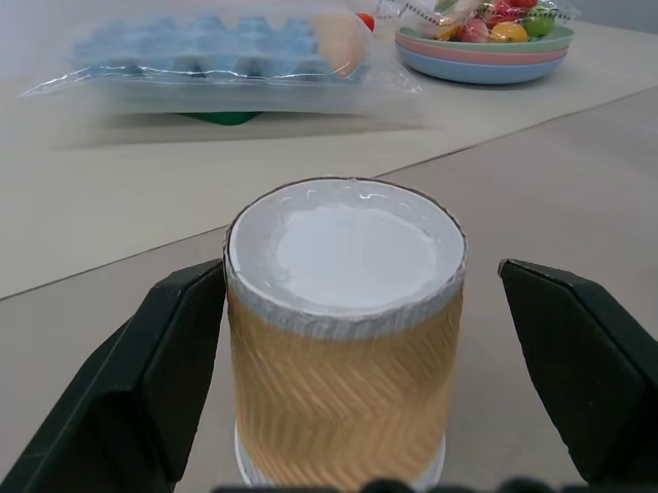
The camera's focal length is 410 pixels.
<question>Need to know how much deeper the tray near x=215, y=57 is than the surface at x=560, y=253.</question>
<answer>0.093 metres</answer>
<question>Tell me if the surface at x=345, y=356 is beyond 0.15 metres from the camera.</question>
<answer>nope</answer>
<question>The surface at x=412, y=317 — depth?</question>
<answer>0.079 metres</answer>
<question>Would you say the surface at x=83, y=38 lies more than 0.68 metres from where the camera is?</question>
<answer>nope</answer>
